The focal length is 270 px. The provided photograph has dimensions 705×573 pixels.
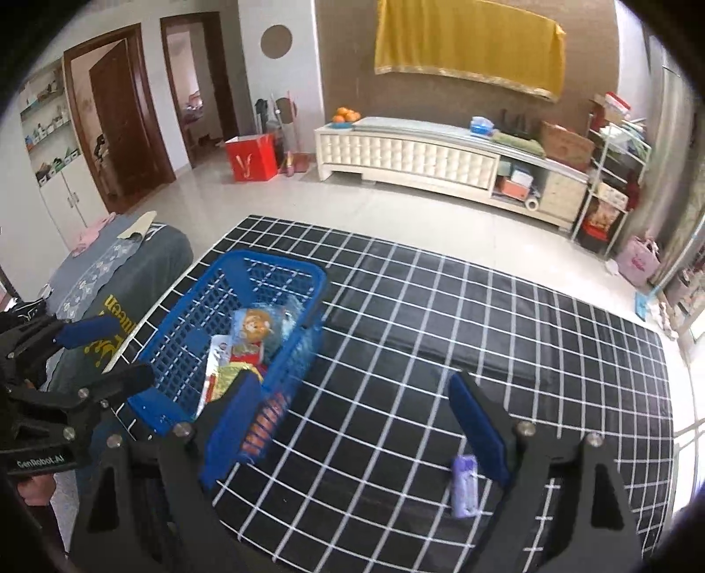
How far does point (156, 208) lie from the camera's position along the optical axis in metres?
1.92

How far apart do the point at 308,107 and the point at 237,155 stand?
66.7 centimetres

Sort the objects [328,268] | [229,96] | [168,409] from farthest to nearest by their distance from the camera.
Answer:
[229,96]
[328,268]
[168,409]

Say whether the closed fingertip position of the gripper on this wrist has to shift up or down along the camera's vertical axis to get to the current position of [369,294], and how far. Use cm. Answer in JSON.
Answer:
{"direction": "up", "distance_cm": 4.5}

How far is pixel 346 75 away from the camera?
56.79 inches

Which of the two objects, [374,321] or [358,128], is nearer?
[374,321]

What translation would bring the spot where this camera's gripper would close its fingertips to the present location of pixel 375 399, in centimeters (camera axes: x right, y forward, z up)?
(2.8, 21.3, -9.6)

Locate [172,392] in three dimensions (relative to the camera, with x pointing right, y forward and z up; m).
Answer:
(-0.248, 0.292, -0.127)

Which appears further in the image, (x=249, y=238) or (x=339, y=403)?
(x=249, y=238)

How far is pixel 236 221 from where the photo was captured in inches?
60.16

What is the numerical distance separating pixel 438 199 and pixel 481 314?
1.32 metres

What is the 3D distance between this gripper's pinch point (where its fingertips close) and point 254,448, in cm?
20.9

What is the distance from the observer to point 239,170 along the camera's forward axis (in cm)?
185.2

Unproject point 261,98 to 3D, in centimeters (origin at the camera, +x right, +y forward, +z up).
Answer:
(-76.2, 168.1, 166.9)

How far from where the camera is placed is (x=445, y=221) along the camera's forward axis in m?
1.37

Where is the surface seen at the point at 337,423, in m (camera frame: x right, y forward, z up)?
(-0.020, 0.322, -0.160)

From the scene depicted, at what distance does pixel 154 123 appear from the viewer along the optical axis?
1779 mm

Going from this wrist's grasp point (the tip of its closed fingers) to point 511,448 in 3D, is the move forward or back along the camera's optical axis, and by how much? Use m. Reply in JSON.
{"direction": "back", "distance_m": 0.067}

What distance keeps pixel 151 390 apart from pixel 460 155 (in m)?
1.64

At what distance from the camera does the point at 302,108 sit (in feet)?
5.60

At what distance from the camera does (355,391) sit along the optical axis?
35.1cm

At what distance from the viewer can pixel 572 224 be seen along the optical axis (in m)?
1.23

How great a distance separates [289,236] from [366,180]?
1.34m

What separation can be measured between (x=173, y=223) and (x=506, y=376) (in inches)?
84.80

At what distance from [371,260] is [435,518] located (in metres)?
0.45

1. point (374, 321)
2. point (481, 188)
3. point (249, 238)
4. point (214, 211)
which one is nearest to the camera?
point (374, 321)

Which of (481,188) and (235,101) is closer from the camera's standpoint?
(481,188)
